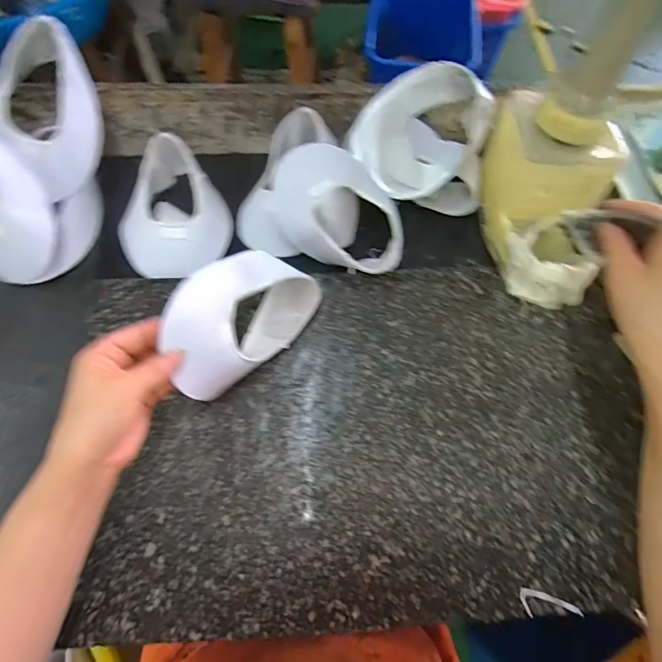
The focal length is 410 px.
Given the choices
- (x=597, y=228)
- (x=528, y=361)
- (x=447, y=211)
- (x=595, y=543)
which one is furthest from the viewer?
(x=447, y=211)

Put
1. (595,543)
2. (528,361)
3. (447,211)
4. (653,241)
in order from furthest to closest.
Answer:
(447,211) > (528,361) > (595,543) > (653,241)

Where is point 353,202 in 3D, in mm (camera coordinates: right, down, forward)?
(26, -149, 477)

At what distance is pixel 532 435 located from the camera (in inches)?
16.35

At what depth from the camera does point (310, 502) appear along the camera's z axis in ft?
1.28

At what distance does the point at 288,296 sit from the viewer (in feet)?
1.50

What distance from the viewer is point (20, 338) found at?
1.460 feet

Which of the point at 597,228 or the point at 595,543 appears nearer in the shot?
the point at 597,228

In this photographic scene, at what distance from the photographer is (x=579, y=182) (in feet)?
1.40

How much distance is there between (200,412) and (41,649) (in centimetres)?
20.3

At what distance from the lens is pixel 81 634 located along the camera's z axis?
0.34 m

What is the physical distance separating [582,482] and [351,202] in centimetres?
37.5

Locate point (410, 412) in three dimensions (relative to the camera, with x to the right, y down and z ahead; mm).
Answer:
(81, 83, 422)

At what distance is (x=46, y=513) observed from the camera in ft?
0.93

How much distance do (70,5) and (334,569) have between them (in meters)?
1.19

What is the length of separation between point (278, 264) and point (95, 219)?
236 mm

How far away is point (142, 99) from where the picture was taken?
1.564 feet

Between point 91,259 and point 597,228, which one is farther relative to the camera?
point 91,259

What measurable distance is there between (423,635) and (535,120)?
1.828ft

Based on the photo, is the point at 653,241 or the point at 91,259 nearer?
the point at 653,241

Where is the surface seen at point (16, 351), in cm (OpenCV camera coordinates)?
(-33.6, 2.2, 44.1)

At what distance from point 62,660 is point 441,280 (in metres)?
0.67

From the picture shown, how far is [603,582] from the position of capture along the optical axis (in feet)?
1.20
